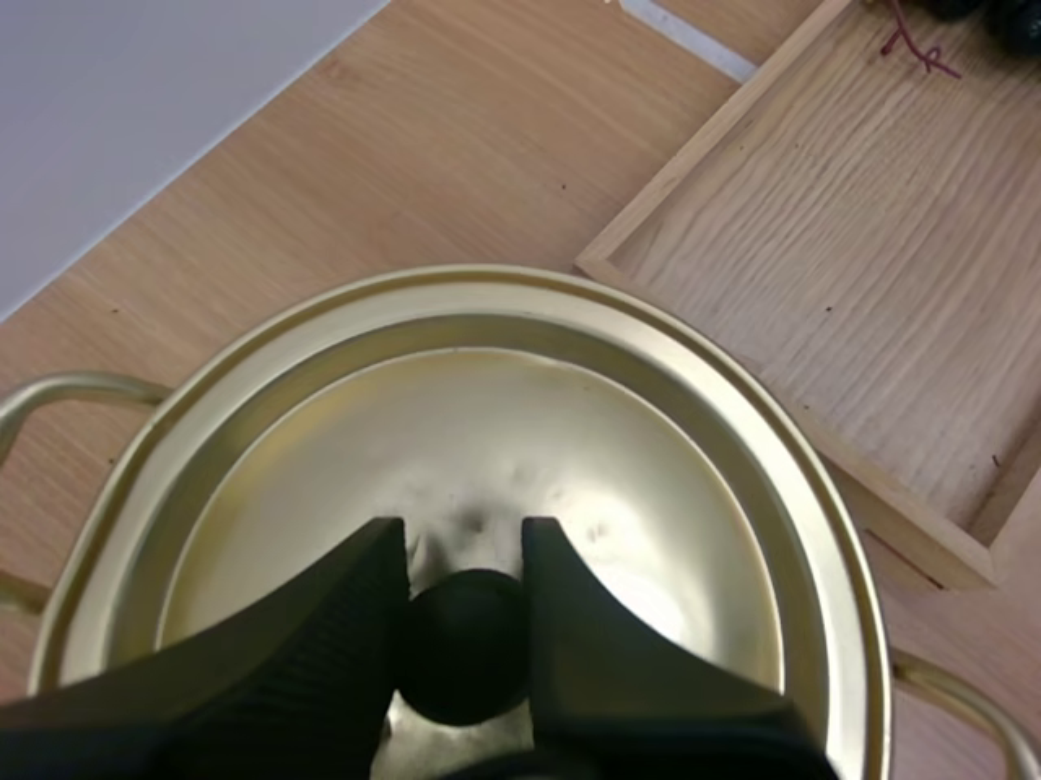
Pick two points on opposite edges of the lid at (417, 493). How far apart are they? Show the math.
Actual span: about 16.0 cm
Edges: (119, 461), (856, 541)
Apparent span = sqrt((856 - 119)^2 + (541 - 461)^2) = 741 px
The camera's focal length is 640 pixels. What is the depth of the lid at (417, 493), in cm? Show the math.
Distance = focal length * actual span / apparent span = 640 * 16.0 / 741 = 13.8 cm
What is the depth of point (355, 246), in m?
0.24
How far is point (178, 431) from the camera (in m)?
0.14
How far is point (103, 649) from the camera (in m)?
0.12
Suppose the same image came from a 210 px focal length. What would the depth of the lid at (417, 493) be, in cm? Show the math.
Distance = focal length * actual span / apparent span = 210 * 16.0 / 741 = 4.5 cm
